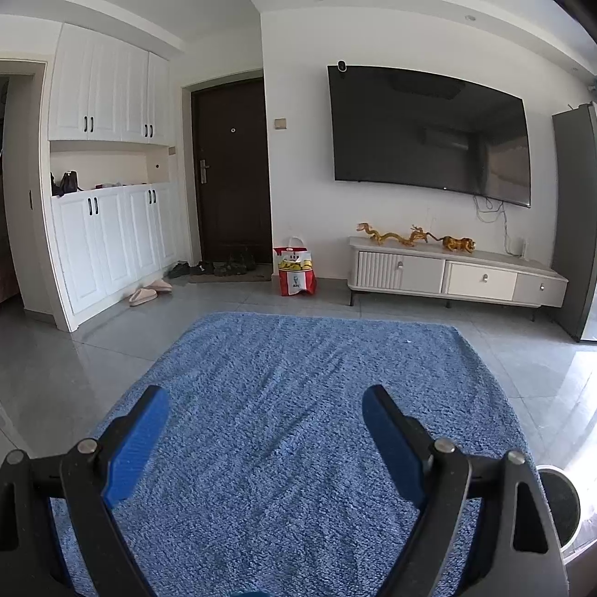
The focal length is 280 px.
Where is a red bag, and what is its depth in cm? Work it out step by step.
Location: (293, 260)
Endpoints: (278, 270), (311, 264)
Size in the image = √((311 - 278)² + (270 - 264)²) = 34 px
Physical size ≈ 23.7 cm
Depth = focal length · physical size / size in the image = 280 · 23.7 / 34 = 195.2 cm
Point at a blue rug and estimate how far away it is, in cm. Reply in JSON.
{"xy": [265, 487], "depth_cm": 25.4}
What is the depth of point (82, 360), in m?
1.33
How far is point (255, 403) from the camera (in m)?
0.38
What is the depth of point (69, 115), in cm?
123.3
